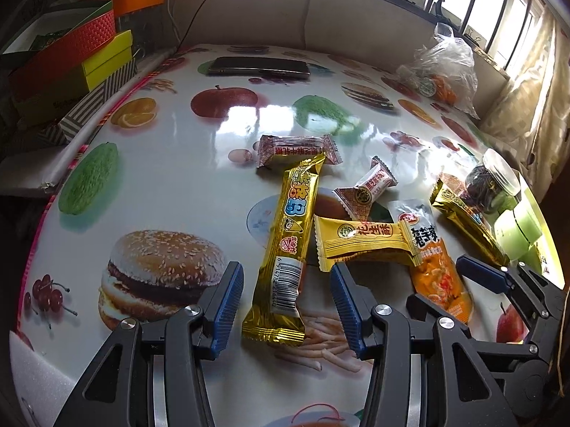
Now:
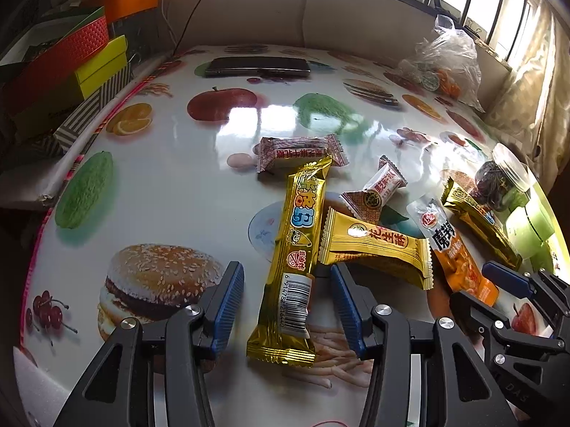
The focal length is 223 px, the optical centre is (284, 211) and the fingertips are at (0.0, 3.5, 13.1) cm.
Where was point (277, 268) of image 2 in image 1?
[271, 253]
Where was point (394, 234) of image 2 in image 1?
[379, 226]
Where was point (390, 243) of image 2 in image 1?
[378, 234]
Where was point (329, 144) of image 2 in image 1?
[324, 143]
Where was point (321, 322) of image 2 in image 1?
[312, 306]
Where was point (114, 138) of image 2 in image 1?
[119, 130]
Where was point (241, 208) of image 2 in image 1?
[238, 200]
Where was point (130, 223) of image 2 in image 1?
[134, 210]
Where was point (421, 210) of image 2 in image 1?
[409, 208]
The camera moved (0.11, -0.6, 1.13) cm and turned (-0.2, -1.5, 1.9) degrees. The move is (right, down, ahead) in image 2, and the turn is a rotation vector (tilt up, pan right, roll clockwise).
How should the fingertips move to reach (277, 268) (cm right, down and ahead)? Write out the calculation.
In image 1: (271, 253)
Lens distortion: small
With the camera's turn undone = (271, 253) rotated by (0.2, 1.5, -1.9) degrees = (278, 252)
Parallax in y = 252 − 268 = -16 px
Pixels from centre = 252 − 211 = 41 px
Depth = (focal length × move down − pixels from centre × move ahead) ÷ parallax = (223 × (-0.6) − 41 × 1.13) ÷ (-16) = (-133.8 − 46.33) ÷ (-16) = -180.13 ÷ (-16) = 11.3 cm
Right of the camera = (x − centre x) × depth ÷ focal length = (277 − 284) × 11.3 ÷ 223 = -0.4 cm
Down from the camera = (y − centre y) × depth ÷ focal length = (268 − 211) × 11.3 ÷ 223 = 2.9 cm
Offset = (right, down, depth) − fingertips = (-0.4, 2.9, 11.3) − (0.0, 3.5, 13.1) = (-0.4, -0.6, -1.8) cm
Is that point where the fingertips would close? yes
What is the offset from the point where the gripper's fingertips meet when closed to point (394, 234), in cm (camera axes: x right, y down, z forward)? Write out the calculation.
In image 1: (379, 226)
Lens distortion: too large to triangulate
Depth by eye ≈ 12.7 cm
Right of the camera ≈ 6.9 cm
Down from the camera ≈ 1.5 cm
Offset = (right, down, depth) − fingertips = (6.9, 1.5, 12.7) − (0.0, 3.5, 13.1) = (6.9, -2.0, -0.4) cm
Is that point where the fingertips would close? no
